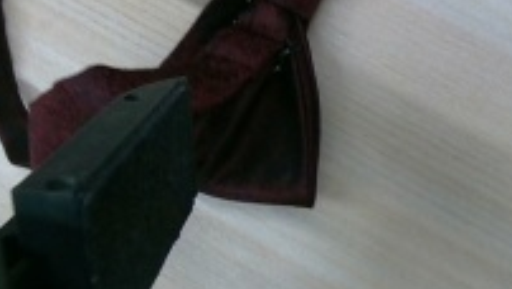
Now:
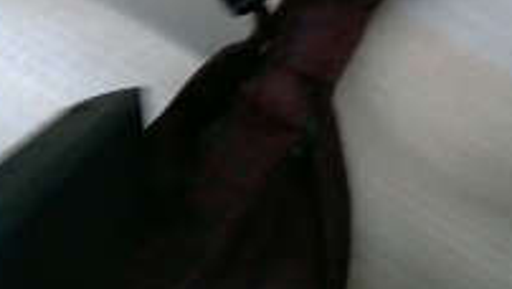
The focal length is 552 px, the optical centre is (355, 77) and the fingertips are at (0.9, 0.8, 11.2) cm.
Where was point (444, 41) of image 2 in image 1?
out of view
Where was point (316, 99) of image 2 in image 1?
[293, 27]
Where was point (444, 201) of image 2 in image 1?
[393, 113]
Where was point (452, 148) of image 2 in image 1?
[397, 72]
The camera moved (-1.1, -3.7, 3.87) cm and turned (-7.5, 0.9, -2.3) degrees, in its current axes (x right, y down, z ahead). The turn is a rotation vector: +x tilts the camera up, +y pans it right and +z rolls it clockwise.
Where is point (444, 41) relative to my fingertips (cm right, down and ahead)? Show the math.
Match in image 1: out of view, so can't triangulate
Depth by eye ≈ 11.8 cm
Right of the camera = (x − centre x) × depth ÷ focal length = (444 − 355) × 11.8 ÷ 552 = 1.9 cm
Down from the camera = (y − centre y) × depth ÷ focal length = (41 − 77) × 11.8 ÷ 552 = -0.8 cm
From the fingertips = (right, down, depth) − fingertips = (1.9, -0.8, 11.8) − (0.9, 0.8, 11.2) = (1.0, -1.6, 0.6) cm
Between the fingers? maybe
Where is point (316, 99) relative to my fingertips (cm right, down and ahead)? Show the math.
Match in image 1: (293, 27)
Lens distortion: small
Without the rotation = (293, 27) rotated by (7.5, -0.9, 2.3) degrees = (286, -50)
Parallax in y = -50 − 99 = -149 px
Pixels from centre = -50 − 77 = -127 px
Depth = (focal length × move down − pixels from centre × move ahead) ÷ parallax = (552 × (-3.7) − (-127) × 3.87) ÷ (-149) = (-2042.4 − (-491.49)) ÷ (-149) = -1550.91 ÷ (-149) = 10.4 cm
Right of the camera = (x − centre x) × depth ÷ focal length = (316 − 355) × 10.4 ÷ 552 = -0.7 cm
Down from the camera = (y − centre y) × depth ÷ focal length = (99 − 77) × 10.4 ÷ 552 = 0.4 cm
From the fingertips = (right, down, depth) − fingertips = (-0.7, 0.4, 10.4) − (0.9, 0.8, 11.2) = (-1.6, -0.4, -0.8) cm
Between the fingers? yes
